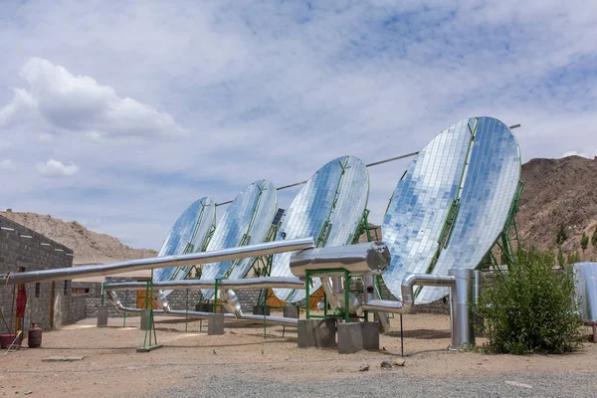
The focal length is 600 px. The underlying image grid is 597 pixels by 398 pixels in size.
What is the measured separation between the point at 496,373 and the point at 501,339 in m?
4.01

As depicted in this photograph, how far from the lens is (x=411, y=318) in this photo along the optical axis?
29.9 m

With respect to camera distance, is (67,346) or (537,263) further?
(67,346)

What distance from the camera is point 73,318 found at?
33906mm

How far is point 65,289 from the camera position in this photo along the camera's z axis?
1252 inches

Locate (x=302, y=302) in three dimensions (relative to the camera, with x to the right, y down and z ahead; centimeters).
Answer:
(29, 671, 3875)

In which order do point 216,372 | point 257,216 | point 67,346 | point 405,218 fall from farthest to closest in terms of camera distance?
point 257,216, point 405,218, point 67,346, point 216,372

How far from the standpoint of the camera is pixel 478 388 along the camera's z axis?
9.95 metres

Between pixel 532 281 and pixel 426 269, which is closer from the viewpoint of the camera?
pixel 532 281

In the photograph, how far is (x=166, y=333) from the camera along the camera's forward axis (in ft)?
81.4

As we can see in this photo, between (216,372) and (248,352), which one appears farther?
(248,352)

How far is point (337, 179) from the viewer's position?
30016 millimetres

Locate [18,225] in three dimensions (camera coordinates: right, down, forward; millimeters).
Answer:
(-10452, 984, 22422)

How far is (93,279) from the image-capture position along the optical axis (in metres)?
72.9

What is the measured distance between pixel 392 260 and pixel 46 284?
52.8ft

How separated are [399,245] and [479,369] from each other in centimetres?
1073

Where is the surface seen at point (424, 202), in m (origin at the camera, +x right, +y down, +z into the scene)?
(4.99, 0.14, 23.84)

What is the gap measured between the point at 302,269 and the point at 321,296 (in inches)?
757

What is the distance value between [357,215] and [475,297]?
11.3m

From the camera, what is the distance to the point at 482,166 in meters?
22.8

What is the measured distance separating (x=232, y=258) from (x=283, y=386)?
9516 mm

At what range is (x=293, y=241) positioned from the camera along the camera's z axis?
59.6 ft

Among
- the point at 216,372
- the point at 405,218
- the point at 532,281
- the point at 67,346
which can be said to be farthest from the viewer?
the point at 405,218
